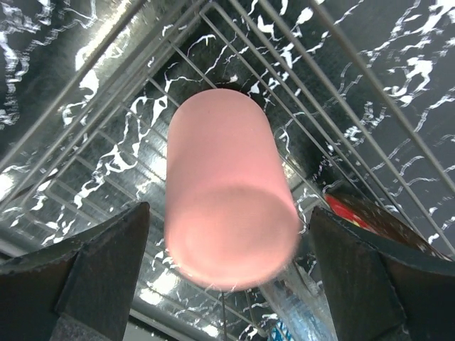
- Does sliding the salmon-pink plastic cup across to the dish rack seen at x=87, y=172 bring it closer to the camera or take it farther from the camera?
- farther
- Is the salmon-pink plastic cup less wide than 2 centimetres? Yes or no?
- no
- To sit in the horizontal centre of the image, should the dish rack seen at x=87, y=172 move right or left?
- right
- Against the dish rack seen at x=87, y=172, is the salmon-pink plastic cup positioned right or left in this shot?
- right
